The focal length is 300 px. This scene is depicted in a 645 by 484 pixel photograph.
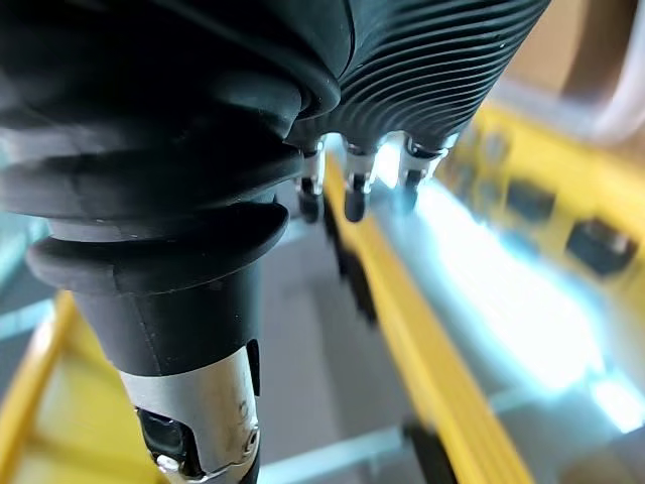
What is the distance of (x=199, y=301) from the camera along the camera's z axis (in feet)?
0.223

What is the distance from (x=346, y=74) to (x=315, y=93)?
0.67 inches

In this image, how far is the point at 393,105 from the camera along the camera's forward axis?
0.092 m

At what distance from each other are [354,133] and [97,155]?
85 mm

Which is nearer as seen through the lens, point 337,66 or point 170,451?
point 337,66

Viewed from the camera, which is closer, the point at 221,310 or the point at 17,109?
the point at 17,109

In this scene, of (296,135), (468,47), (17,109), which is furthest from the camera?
(296,135)

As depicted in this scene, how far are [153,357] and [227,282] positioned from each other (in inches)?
1.03

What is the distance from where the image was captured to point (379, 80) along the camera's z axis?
0.267ft

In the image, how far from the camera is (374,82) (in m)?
0.082

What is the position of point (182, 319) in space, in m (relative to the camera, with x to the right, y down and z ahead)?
(-0.030, 0.015, 0.069)

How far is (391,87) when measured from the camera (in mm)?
84

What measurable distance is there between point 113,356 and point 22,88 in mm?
59

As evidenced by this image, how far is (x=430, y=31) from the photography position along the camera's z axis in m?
0.068

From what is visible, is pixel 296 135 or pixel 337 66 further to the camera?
pixel 296 135

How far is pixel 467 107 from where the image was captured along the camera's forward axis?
0.316ft

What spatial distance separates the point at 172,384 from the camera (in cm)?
7.8

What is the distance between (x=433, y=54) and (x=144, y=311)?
90mm

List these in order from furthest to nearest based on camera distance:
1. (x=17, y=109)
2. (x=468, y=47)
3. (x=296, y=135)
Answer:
(x=296, y=135) → (x=468, y=47) → (x=17, y=109)

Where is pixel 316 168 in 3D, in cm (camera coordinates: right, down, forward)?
(0.1, -4.2, 15.1)

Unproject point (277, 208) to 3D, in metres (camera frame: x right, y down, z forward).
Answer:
(-0.009, -0.011, 0.073)

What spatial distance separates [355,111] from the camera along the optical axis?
95 mm

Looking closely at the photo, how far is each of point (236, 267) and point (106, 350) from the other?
41 mm
